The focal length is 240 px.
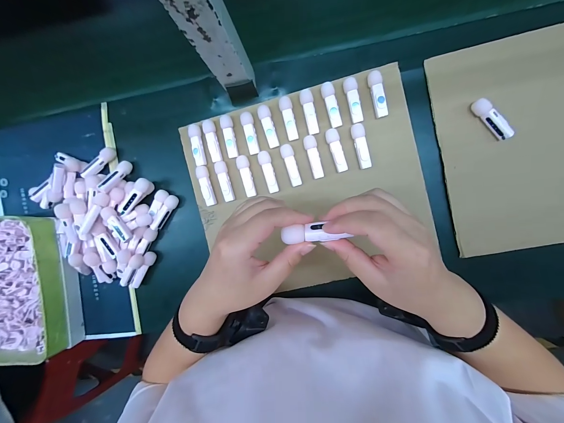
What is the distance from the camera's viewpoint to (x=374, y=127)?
35.4 centimetres

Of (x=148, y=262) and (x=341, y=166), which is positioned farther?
(x=148, y=262)

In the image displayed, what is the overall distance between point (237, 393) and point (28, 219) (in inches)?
16.38

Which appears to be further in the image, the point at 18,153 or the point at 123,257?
the point at 18,153

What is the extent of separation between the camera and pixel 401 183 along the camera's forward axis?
35.1 centimetres

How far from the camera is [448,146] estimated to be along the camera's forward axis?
0.345 metres

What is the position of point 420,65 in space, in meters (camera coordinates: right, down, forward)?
(0.199, -0.210, 0.344)

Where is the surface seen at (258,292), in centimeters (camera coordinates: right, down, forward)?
(-2.1, 7.1, 21.1)

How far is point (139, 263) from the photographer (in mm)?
396

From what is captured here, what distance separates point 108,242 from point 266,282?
0.321 meters

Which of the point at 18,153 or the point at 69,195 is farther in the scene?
the point at 18,153

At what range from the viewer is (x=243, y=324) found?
27.5cm

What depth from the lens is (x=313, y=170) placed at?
0.361 m

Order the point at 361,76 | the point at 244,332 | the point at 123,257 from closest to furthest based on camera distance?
the point at 244,332
the point at 361,76
the point at 123,257

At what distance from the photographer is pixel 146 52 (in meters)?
0.560

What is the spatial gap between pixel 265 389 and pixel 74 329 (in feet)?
1.337

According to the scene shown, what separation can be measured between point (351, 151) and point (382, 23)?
200 mm

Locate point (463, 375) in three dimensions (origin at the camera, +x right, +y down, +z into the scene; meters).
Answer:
(0.170, 0.153, 0.224)

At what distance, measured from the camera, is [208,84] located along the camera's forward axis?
14.67 inches

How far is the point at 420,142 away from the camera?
350 mm

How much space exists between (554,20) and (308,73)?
338mm

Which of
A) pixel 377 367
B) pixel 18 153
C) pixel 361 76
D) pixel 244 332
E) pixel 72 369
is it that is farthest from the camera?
pixel 72 369

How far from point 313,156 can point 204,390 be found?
310mm
